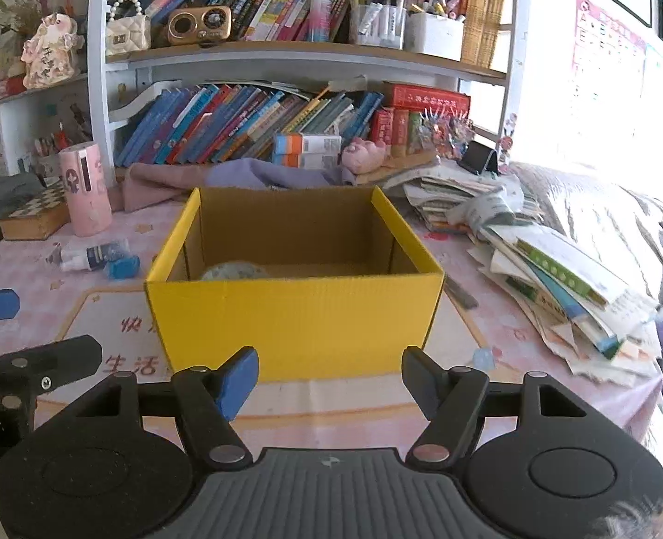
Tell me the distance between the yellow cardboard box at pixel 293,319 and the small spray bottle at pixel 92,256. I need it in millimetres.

355mm.

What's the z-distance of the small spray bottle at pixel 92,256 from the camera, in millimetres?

421mm.

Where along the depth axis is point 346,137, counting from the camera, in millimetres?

768mm.

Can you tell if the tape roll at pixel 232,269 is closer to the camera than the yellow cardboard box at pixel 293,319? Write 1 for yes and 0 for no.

0

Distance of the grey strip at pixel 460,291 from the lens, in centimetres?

45.8cm.

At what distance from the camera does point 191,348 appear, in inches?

10.9in.

